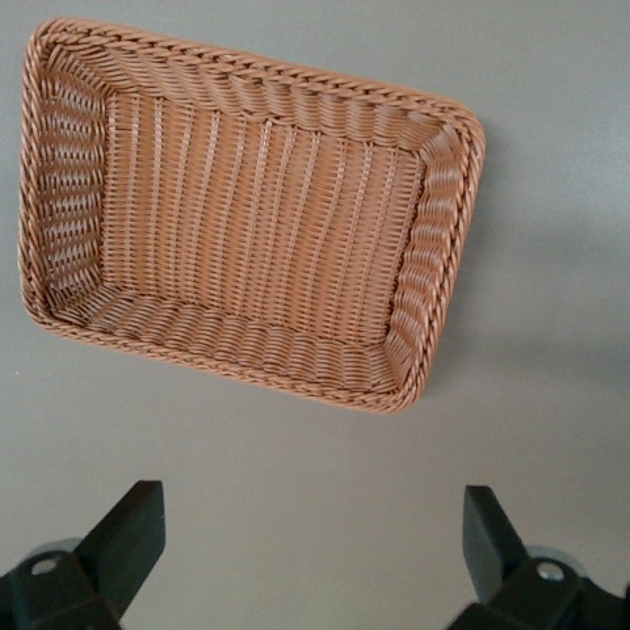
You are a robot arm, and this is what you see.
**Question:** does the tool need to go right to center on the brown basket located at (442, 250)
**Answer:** yes

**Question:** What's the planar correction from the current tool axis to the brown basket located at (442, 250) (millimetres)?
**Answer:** Move the gripper 82 millimetres right and 95 millimetres up.

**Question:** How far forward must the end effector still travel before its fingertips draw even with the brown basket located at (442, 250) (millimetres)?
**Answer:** 224 millimetres or so.

